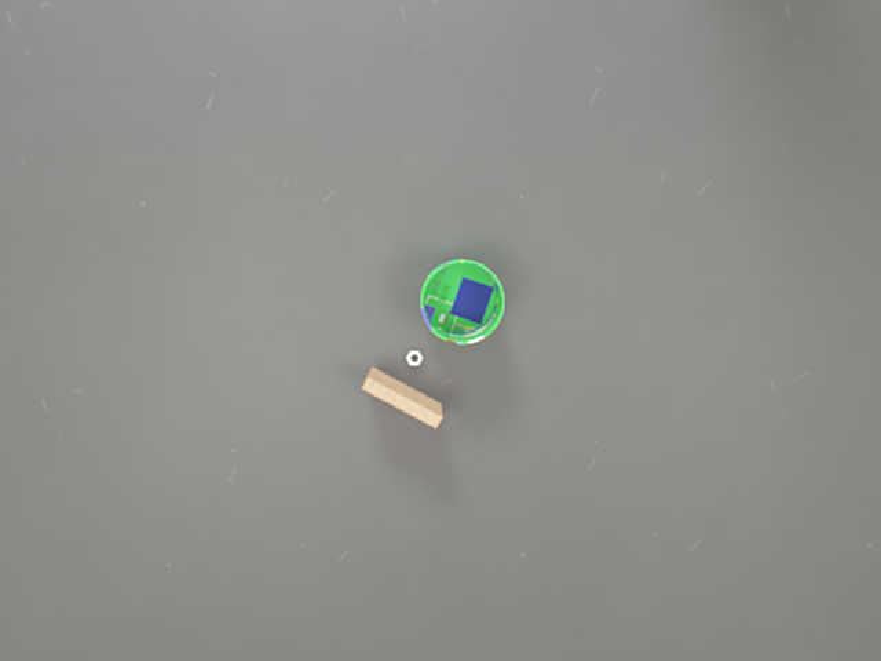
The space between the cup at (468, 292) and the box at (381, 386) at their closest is 5cm.
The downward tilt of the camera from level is 83 deg.
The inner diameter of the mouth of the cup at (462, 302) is 5cm.
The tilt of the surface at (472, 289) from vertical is 90 deg.
